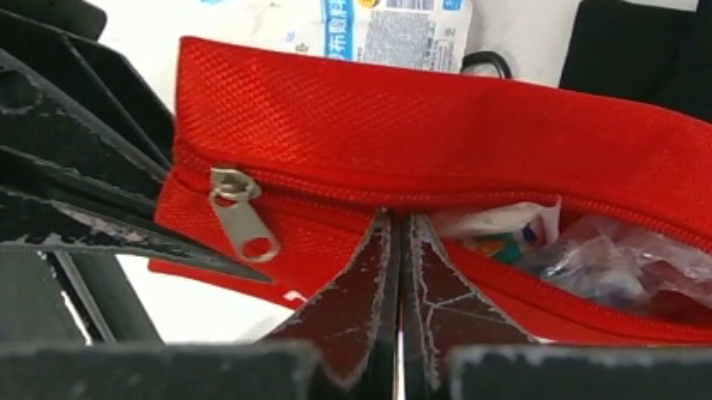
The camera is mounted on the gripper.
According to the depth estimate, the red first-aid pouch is 13.5 cm from the camera.
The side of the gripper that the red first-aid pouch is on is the left.
